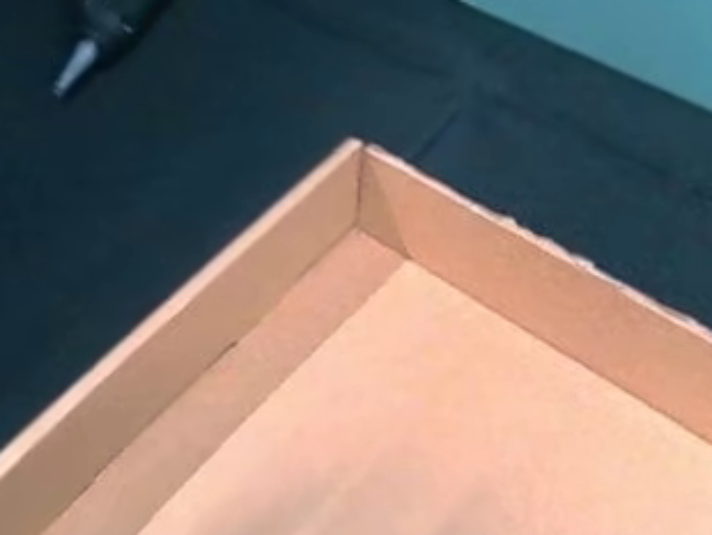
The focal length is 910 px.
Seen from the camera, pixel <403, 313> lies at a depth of 0.307m.
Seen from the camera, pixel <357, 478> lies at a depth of 0.270m.
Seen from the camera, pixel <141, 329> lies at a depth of 0.250m.
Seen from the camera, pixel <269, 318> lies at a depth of 0.301m.
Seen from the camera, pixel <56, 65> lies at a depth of 0.373m.
